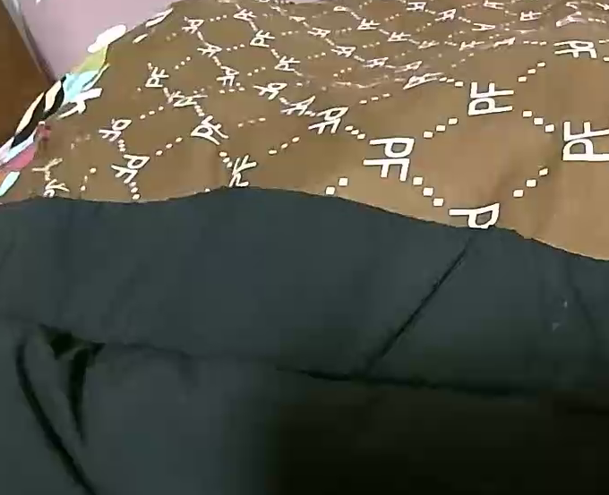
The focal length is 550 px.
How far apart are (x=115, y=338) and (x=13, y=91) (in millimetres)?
1226

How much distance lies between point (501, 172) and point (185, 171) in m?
0.216

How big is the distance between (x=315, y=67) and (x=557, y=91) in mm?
366

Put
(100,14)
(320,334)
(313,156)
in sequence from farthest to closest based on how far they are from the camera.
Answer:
1. (100,14)
2. (313,156)
3. (320,334)

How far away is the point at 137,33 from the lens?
2.688ft

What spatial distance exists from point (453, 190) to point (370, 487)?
19.0 cm

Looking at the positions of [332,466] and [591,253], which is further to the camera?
[591,253]

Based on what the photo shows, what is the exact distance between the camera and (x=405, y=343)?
13.3cm

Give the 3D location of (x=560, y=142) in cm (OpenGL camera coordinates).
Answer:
(12.5, 5.9, -25.6)

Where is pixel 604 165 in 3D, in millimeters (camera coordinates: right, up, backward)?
(139, 46, -233)

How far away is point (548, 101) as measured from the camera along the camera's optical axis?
28.0 centimetres

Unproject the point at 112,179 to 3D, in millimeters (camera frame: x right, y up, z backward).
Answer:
(-141, 55, -387)

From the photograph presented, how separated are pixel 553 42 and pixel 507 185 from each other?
5.80 inches

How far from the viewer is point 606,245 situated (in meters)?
0.205

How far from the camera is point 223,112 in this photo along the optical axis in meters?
0.435

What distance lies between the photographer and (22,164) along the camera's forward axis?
2.349 feet

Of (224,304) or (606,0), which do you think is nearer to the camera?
(224,304)

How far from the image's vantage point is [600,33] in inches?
13.01

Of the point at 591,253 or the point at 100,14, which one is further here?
the point at 100,14

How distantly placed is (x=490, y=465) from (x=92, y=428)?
96 millimetres

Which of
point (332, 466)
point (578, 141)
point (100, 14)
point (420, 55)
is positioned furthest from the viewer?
point (100, 14)

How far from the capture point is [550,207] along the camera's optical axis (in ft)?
0.763

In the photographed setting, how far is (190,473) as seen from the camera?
114 millimetres
